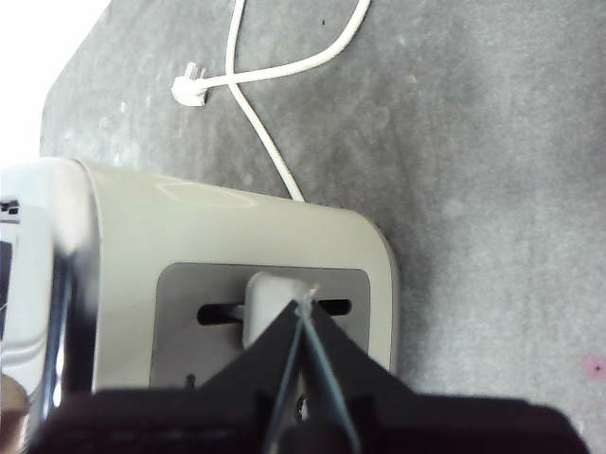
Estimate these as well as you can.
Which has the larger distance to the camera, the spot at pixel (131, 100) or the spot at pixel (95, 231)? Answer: spot at pixel (131, 100)
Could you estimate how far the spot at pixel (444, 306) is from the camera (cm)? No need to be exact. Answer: 23
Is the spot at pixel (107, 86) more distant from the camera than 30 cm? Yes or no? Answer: yes
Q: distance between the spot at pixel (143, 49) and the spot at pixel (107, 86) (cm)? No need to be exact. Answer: 12
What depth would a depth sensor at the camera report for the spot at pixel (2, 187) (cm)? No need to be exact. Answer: 16
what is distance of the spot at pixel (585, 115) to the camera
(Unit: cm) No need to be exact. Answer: 19
